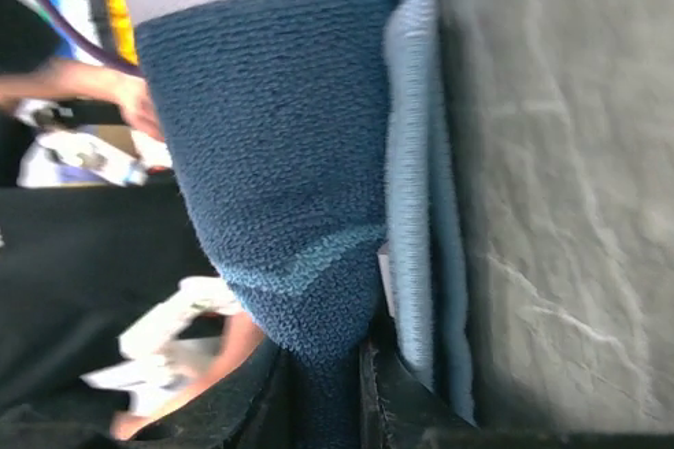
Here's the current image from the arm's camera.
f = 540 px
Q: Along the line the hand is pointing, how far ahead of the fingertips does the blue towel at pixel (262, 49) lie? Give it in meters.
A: 0.012
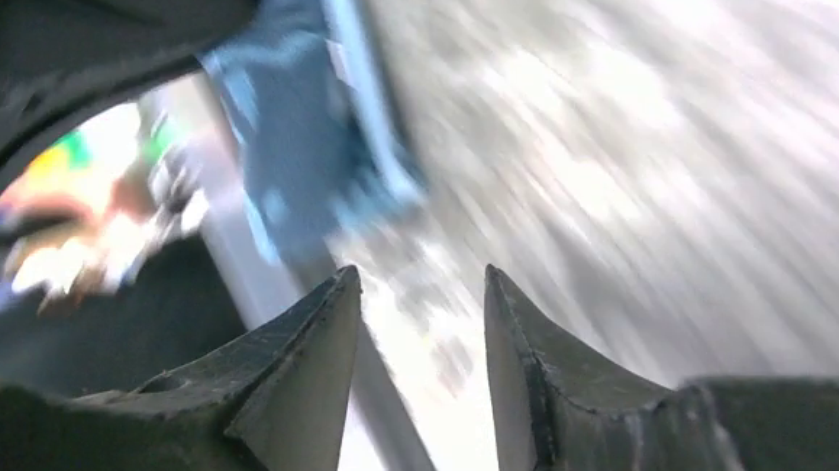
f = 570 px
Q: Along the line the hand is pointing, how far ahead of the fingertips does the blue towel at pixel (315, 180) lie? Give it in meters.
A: 0.051
